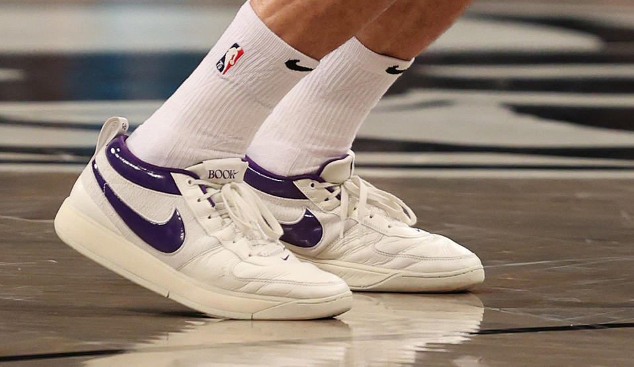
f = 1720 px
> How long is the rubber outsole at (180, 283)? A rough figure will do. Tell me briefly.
Estimated 1 foot.
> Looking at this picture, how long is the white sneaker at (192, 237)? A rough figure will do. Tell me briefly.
It's 1 foot long.
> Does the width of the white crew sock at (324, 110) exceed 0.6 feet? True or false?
false
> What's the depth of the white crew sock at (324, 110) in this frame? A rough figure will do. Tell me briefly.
I'd say 6 feet.
